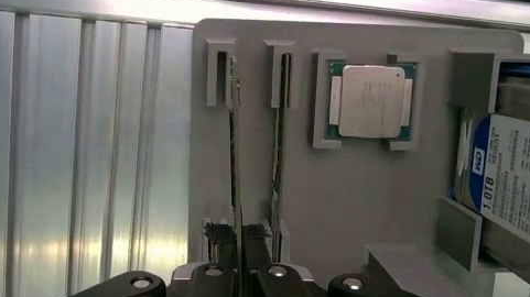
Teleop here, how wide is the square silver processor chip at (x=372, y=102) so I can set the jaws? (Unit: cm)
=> ~3.7 centimeters
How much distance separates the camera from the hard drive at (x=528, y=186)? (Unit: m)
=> ~0.212 meters
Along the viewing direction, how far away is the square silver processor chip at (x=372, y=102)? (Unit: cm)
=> ~25.5 centimeters
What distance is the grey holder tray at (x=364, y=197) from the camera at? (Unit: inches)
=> ~10.8 inches
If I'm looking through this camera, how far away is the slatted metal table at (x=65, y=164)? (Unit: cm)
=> ~27.1 centimeters
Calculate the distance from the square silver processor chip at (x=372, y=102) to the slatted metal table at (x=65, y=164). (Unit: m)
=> ~0.191 meters
